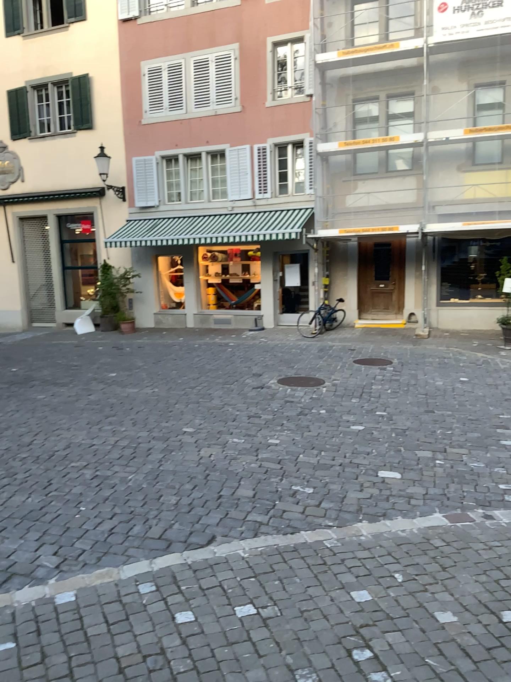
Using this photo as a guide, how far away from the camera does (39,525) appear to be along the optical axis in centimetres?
416

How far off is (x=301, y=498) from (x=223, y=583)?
53.5 inches

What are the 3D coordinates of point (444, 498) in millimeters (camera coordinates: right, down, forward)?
(1531, 1325, 4578)

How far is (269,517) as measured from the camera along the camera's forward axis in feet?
14.1

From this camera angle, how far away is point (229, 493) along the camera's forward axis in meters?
4.72

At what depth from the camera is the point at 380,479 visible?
497cm

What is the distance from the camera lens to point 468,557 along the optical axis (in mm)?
3666

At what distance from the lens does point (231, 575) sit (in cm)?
349

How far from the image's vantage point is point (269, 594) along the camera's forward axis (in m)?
3.27

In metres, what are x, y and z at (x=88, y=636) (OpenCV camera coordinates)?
(-0.86, 1.56, 2.93)

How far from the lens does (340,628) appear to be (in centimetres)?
293

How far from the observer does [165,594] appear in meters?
3.30

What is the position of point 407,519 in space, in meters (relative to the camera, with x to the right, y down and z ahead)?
(1.14, 1.38, 4.23)

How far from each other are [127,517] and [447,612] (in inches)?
92.4
